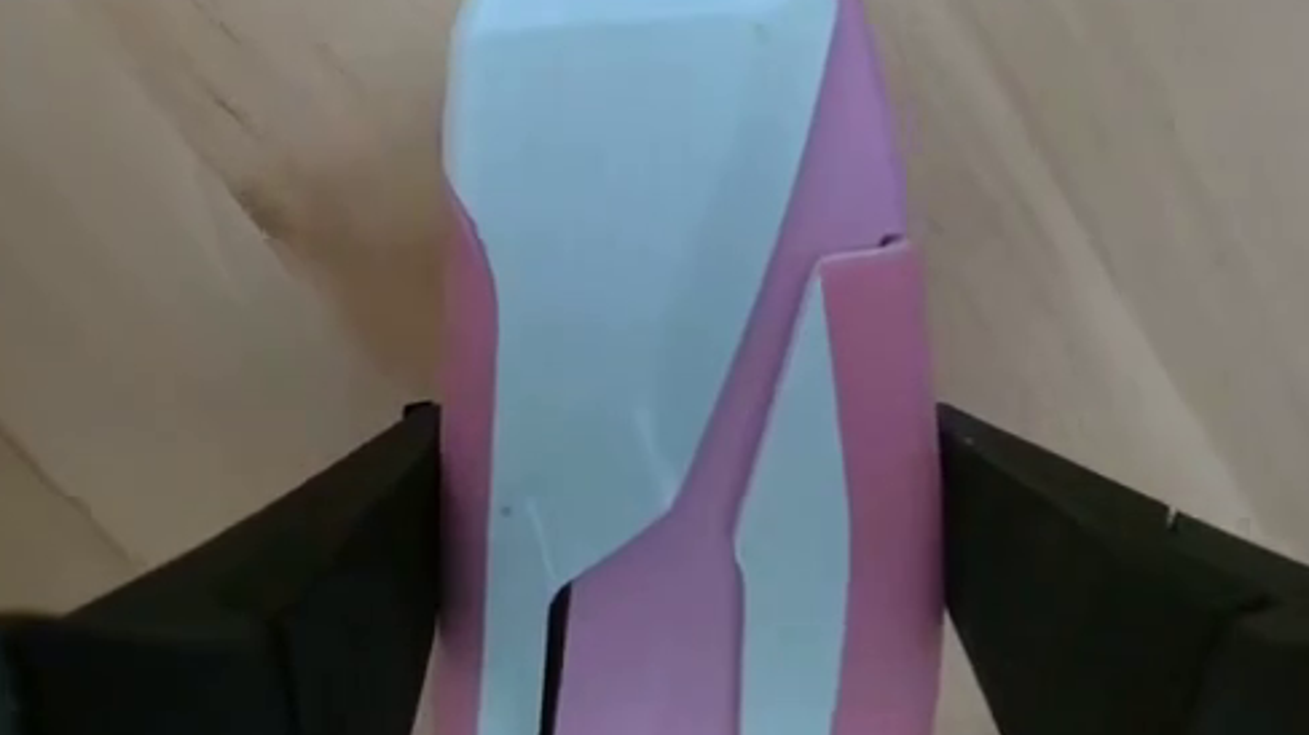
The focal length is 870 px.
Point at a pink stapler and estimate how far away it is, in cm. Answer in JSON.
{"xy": [693, 610], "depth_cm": 9.0}
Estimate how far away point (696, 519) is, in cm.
8.9
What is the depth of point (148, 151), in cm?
11.7
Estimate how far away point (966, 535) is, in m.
0.091
